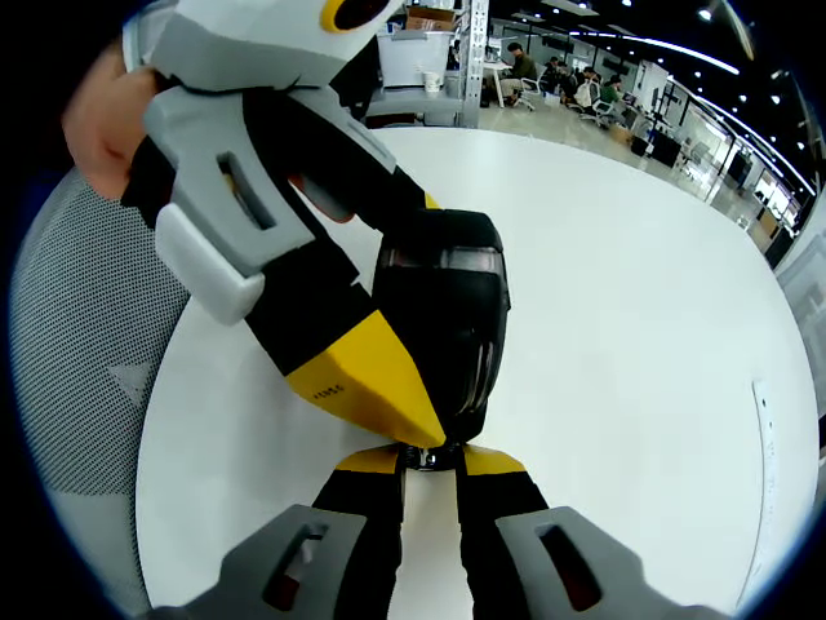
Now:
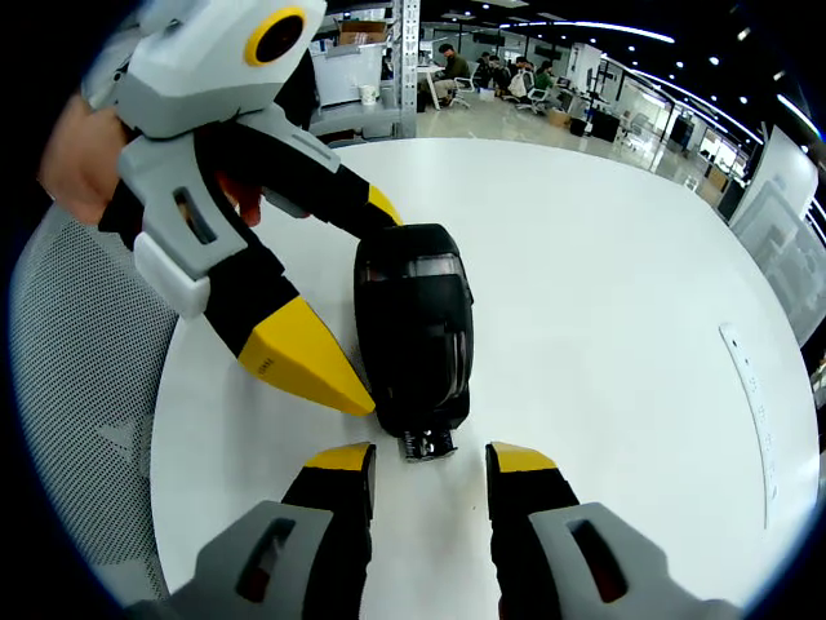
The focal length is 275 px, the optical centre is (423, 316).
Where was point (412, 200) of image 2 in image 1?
[462, 191]
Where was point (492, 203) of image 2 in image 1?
[544, 207]
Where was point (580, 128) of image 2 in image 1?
[641, 148]
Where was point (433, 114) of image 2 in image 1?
[496, 111]
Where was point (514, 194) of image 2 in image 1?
[567, 202]
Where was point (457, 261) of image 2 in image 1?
[499, 258]
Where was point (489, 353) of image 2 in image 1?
[515, 360]
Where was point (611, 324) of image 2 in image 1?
[643, 354]
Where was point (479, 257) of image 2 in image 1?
[522, 260]
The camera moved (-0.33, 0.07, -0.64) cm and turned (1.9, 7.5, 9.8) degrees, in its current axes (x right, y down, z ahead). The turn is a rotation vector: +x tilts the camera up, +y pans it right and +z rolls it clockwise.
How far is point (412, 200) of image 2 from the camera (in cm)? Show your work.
Match in image 1: (462, 191)
Lens distortion: too large to triangulate
Estimated depth ≈ 26.9 cm
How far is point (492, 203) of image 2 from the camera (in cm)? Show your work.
Match in image 1: (544, 207)
Lens distortion: too large to triangulate
Estimated depth ≈ 26.8 cm
